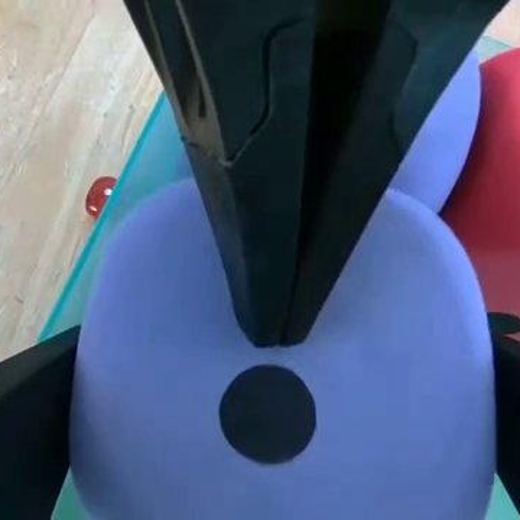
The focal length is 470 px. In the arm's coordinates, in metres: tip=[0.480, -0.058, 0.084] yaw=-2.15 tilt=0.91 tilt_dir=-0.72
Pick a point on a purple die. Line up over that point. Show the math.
Purple die: pixel (396, 318)
Going straight down, the gripper lands at: (271, 344)
Error right in the picture ≈ 0.015 m
Error up in the picture ≈ -0.005 m (measured parallel to the ground, though from here the point appears above the landing spot)
Picture right, in the arm's axes = (cos(yaw), sin(yaw)) = (cos(-2.15), sin(-2.15)) = (-0.547, -0.837)
Picture up, in the arm's axes = (-sin(yaw), cos(yaw)) = (0.837, -0.547)
Move = error right × picture right + error up × picture up = 0.015 × (-0.547, -0.837) + (-0.005) × (0.837, -0.547) = (-0.012, -0.010) m
Goal = tip + move = (0.480, -0.058) + (-0.012, -0.010) = (0.468, -0.068) m
Distance to move = √((-0.012)² + (-0.010)²) = 0.016 m
Lined up before moving (within 0.02 m)? 0.016 < 0.02, so yes
